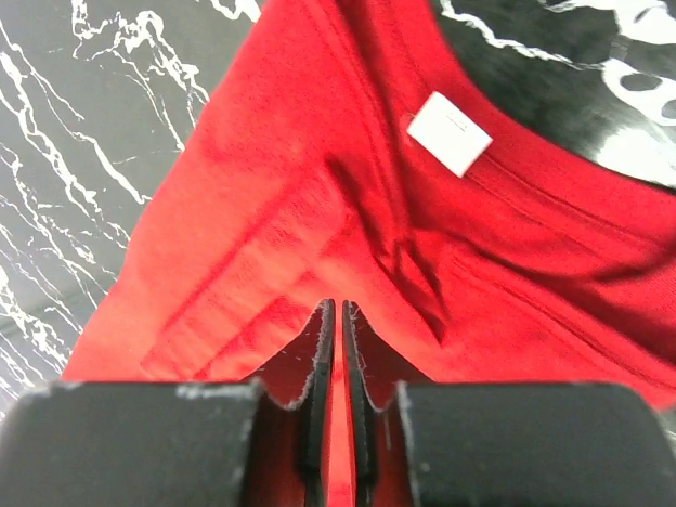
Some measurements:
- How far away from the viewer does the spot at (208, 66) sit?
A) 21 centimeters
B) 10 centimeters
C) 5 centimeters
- A) 21 centimeters
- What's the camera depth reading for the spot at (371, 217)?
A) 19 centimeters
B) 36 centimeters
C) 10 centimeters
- A) 19 centimeters
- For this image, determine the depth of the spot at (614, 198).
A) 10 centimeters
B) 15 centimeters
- B) 15 centimeters
